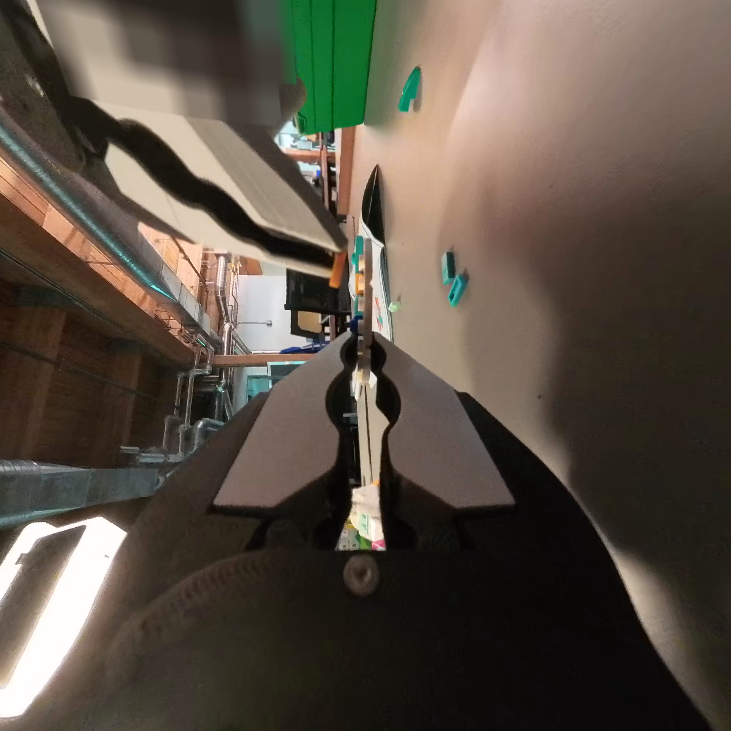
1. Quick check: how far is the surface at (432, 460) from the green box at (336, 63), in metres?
~0.520 metres
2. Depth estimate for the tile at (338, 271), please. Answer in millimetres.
~109 millimetres
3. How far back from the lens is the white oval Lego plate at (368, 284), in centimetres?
~10.9 centimetres
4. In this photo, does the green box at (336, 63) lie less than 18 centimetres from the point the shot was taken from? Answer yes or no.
No
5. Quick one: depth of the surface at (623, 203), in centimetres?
~7.2 centimetres
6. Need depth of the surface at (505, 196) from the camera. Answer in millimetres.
~119 millimetres
